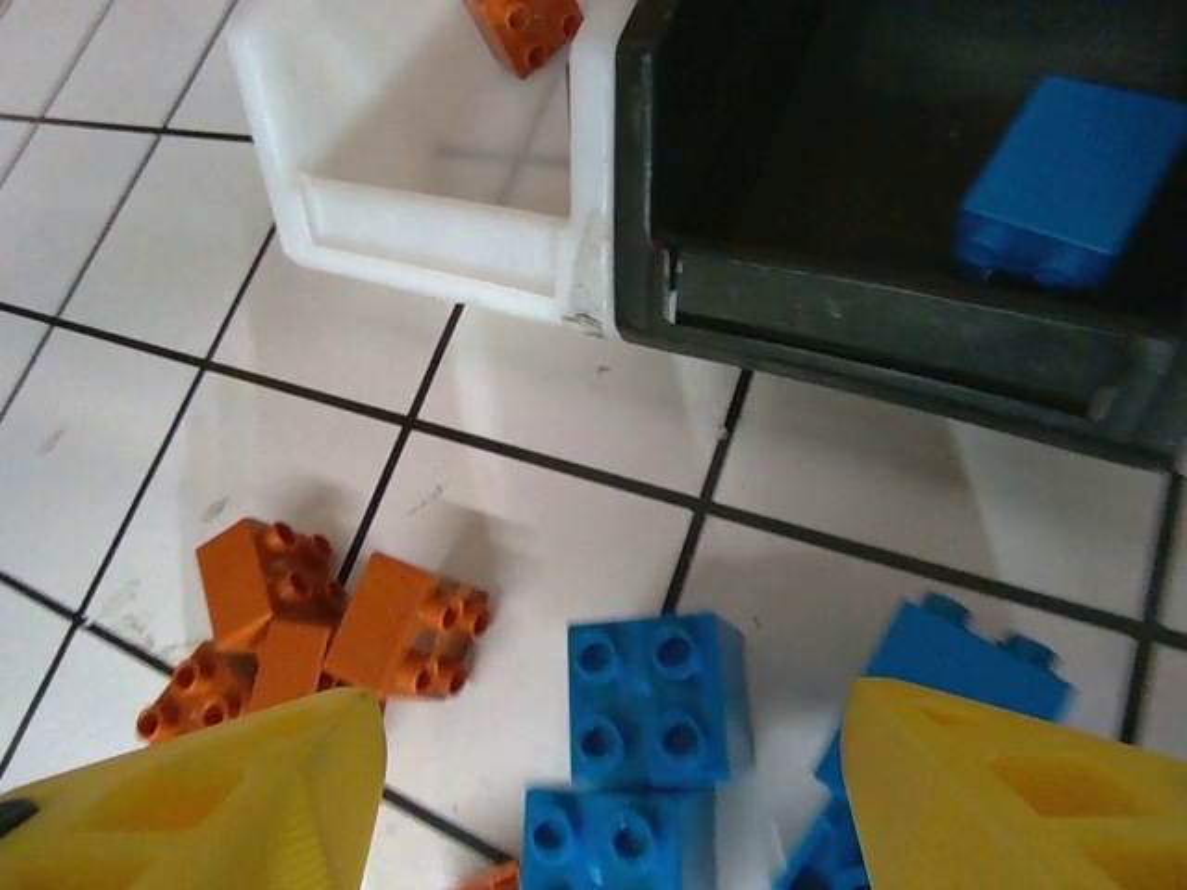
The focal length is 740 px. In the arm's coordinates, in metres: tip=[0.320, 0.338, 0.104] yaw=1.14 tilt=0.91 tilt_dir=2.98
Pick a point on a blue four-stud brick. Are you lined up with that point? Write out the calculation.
Blue four-stud brick: at (659, 696)
Going straight down, the gripper lands at: (697, 735)
Offset right in the image: about -0.008 m
Offset up in the image: about 0.007 m
Image right, in the arm's axes = (cos(yaw), sin(yaw)) = (cos(1.14), sin(1.14)) = (0.418, 0.909)
Image up, in the arm's axes = (-sin(yaw), cos(yaw)) = (-0.909, 0.418)
Move = offset right * image right + offset up * image up = -0.008 * (0.418, 0.909) + 0.007 * (-0.909, 0.418) = (-0.010, -0.004) m
Goal = tip + move = (0.320, 0.338) + (-0.010, -0.004) = (0.310, 0.334) m
Distance to move = sqrt((-0.010)^2 + (-0.004)^2) = 0.011 m
Lined up (within 0.02 m)? 0.011 < 0.02, so yes
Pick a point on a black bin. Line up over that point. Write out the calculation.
Black bin: at (891, 325)
Going straight down, the gripper lands at: (697, 735)
Offset right in the image: about 0.047 m
Offset up in the image: about 0.078 m
Image right, in the arm's axes = (cos(yaw), sin(yaw)) = (cos(1.14), sin(1.14)) = (0.418, 0.909)
Image up, in the arm's axes = (-sin(yaw), cos(yaw)) = (-0.909, 0.418)
Move = offset right * image right + offset up * image up = 0.047 * (0.418, 0.909) + 0.078 * (-0.909, 0.418) = (-0.051, 0.075) m
Goal = tip + move = (0.320, 0.338) + (-0.051, 0.075) = (0.269, 0.413) m
Distance to move = sqrt((-0.051)^2 + 0.075^2) = 0.091 m
Lined up before the move (within 0.02 m)? 0.091 >= 0.02, so no
